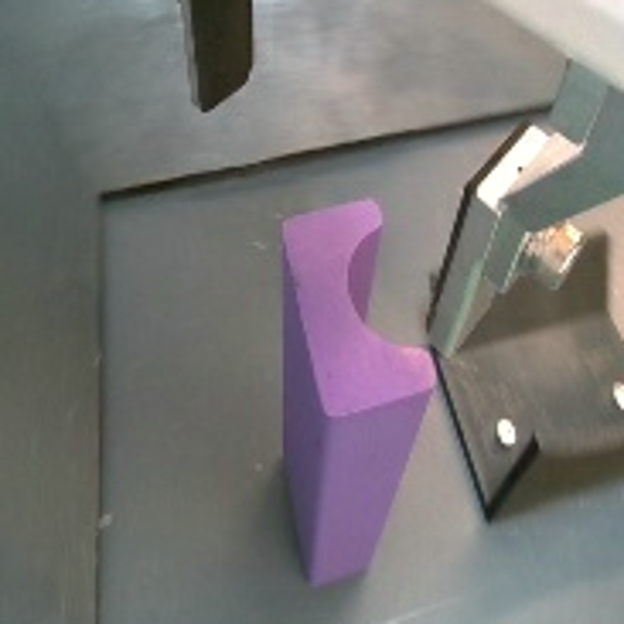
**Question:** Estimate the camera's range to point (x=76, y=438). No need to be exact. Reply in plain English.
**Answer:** The z-distance from the camera to point (x=76, y=438) is 29 cm.

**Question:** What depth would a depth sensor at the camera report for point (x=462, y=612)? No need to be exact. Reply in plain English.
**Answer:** The camera depth at point (x=462, y=612) is 28 cm.

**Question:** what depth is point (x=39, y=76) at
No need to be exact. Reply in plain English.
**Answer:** The camera depth at point (x=39, y=76) is 36 cm.

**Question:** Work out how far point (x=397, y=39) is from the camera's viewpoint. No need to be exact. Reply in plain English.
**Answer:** The depth of point (x=397, y=39) is 40 cm.

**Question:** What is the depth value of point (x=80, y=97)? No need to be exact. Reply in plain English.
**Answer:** From the viewpoint of this photo, point (x=80, y=97) is 37 cm away.

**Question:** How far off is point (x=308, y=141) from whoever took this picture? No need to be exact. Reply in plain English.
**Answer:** Measured from the camera, point (x=308, y=141) is 40 cm away.

